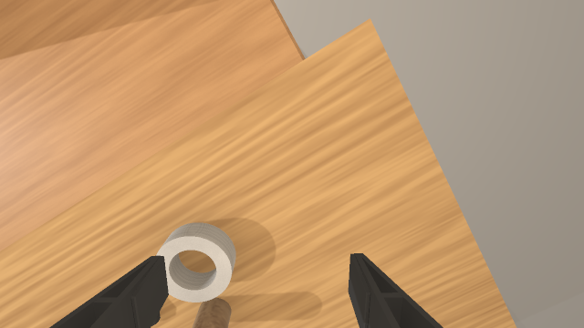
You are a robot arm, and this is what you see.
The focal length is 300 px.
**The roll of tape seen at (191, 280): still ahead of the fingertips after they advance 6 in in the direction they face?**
nope

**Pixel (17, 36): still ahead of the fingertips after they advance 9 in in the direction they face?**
nope

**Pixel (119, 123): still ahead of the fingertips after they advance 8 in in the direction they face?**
nope

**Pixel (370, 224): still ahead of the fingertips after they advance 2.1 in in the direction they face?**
yep

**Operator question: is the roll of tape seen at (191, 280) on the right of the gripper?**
nope

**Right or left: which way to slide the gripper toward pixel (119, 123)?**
left

